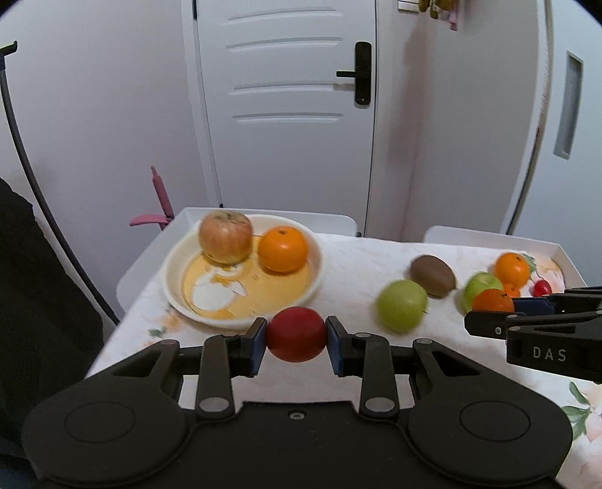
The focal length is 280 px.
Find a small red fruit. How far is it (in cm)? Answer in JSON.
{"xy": [296, 334], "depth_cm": 13.6}
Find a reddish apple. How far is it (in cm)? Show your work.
Position in the image: (225, 236)
Edge pixels: (198, 235), (252, 240)
Size in the image = sqrt((252 - 198)^2 + (240 - 235)^2) = 54 px
Real size ≈ 6.8 cm
Distance from the camera = focal length * real size / size in the image = 280 * 6.8 / 54 = 35.3 cm
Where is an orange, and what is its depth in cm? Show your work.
Position in the image: (283, 248)
Edge pixels: (257, 250), (308, 250)
Size in the image = 308 - 257 = 51 px
Real size ≈ 6.1 cm
Distance from the camera = focal length * real size / size in the image = 280 * 6.1 / 51 = 33.5 cm
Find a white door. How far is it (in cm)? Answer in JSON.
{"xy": [286, 105], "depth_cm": 108.0}
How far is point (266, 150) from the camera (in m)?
1.229
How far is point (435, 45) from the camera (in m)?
0.658
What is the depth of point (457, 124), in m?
0.608
